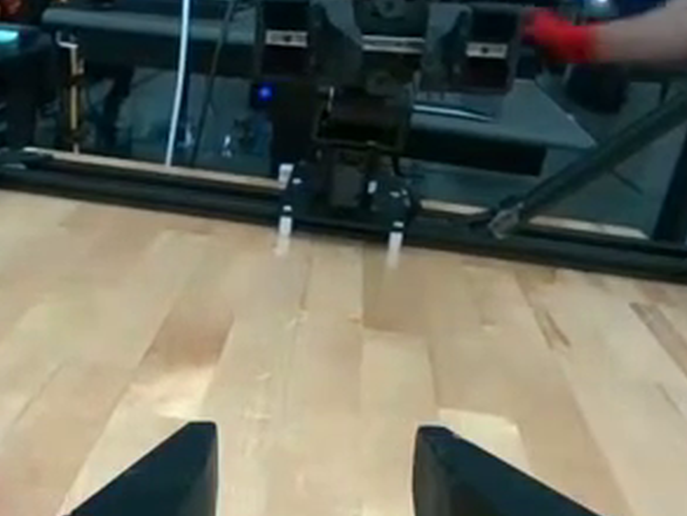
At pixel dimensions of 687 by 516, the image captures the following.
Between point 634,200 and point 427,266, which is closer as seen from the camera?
point 427,266

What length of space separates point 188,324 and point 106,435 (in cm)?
15.3

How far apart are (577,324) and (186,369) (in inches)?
13.51

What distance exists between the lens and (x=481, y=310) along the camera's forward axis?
2.138ft

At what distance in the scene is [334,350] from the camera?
53.7 cm

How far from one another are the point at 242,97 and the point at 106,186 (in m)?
0.40

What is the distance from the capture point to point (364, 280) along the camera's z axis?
676mm

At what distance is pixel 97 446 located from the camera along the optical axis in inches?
15.16

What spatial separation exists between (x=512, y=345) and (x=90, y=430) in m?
0.33

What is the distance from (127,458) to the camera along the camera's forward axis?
0.38m

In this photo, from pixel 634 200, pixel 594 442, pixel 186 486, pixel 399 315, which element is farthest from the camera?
pixel 634 200

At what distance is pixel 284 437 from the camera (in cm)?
42.4

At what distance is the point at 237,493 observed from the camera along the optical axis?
371 mm

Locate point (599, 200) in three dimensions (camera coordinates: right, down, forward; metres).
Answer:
(0.271, -0.059, 0.869)

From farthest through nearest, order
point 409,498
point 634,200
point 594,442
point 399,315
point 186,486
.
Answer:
point 634,200
point 399,315
point 594,442
point 409,498
point 186,486

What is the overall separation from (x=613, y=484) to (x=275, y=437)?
19.1 centimetres

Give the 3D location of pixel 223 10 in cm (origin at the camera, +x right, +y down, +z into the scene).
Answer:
(-17.8, -35.9, 112.6)

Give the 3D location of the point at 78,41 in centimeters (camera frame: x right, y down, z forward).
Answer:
(-40.1, -32.7, 113.0)

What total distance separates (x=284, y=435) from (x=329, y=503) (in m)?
0.06

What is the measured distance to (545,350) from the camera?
594 mm

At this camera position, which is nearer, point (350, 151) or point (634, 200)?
point (350, 151)

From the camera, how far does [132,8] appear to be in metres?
1.18

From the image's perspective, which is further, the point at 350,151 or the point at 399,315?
the point at 350,151
